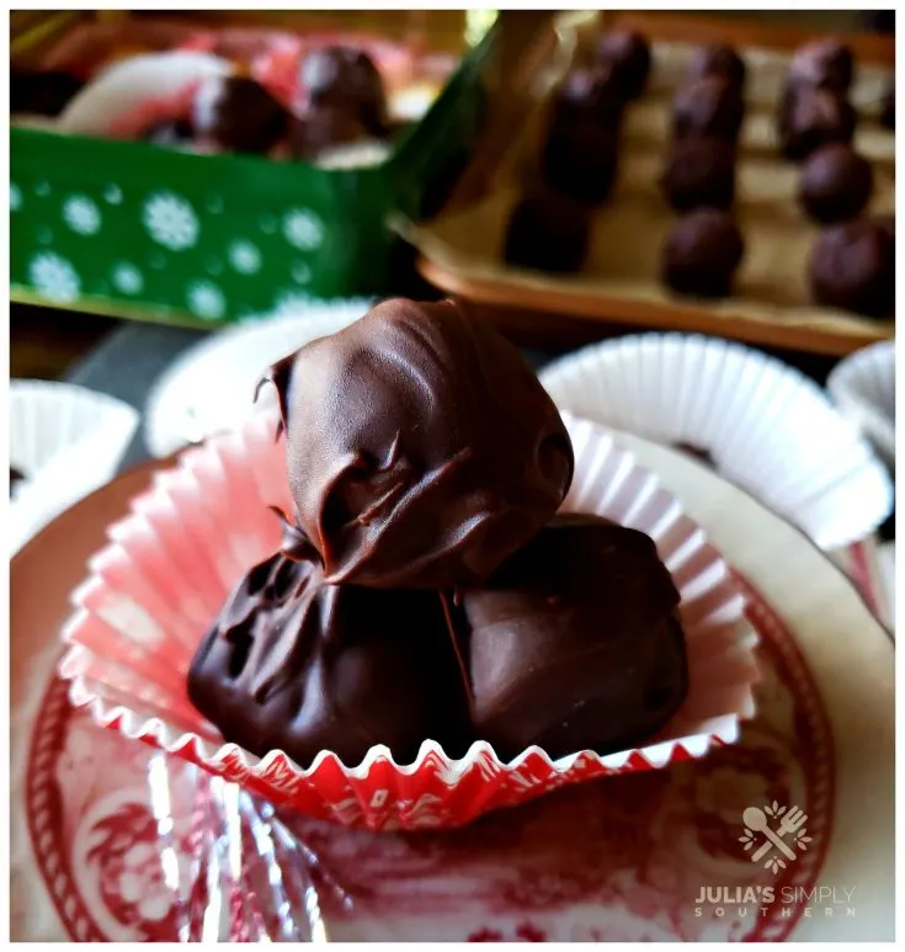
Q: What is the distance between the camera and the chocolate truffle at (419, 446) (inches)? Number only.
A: 5.7
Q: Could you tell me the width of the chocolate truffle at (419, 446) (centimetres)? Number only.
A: 2.8
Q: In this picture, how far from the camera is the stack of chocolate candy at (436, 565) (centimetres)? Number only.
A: 14.8
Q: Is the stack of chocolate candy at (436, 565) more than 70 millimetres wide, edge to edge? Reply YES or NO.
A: NO.
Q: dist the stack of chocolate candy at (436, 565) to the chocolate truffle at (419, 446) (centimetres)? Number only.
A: 1.2
